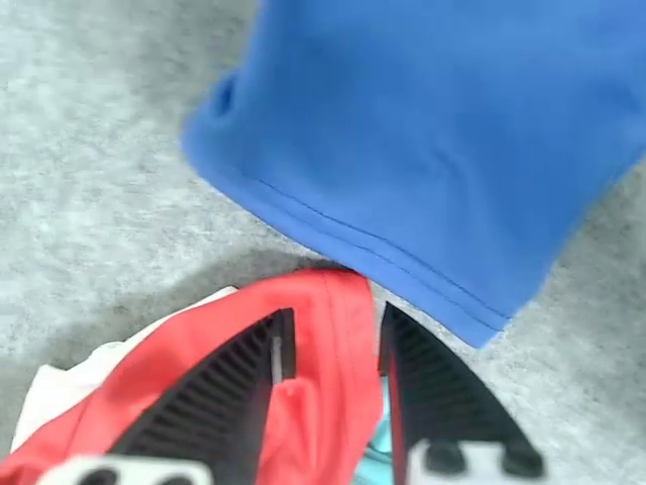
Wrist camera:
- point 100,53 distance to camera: 18 cm
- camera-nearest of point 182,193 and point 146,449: point 146,449
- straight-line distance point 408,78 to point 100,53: 12 cm
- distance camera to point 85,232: 21 cm
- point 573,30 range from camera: 16 cm
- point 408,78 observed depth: 17 cm
